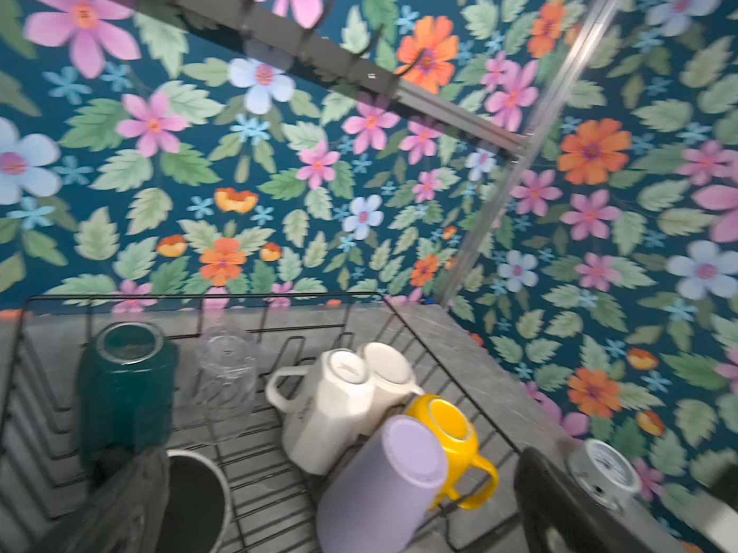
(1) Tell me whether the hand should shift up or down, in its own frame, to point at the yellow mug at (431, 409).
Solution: Down
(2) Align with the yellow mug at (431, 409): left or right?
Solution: Right
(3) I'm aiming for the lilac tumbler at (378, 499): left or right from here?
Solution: Right
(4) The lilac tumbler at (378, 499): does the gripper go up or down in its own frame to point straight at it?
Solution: Down
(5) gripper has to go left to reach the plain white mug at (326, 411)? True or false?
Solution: True
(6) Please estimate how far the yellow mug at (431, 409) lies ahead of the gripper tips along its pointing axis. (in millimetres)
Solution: 216 mm
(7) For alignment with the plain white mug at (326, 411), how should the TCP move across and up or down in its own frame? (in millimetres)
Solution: 13 mm left, then 188 mm down
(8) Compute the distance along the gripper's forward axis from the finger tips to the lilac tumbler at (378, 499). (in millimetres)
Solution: 113 mm
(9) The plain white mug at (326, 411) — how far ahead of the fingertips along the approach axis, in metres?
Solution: 0.191 m
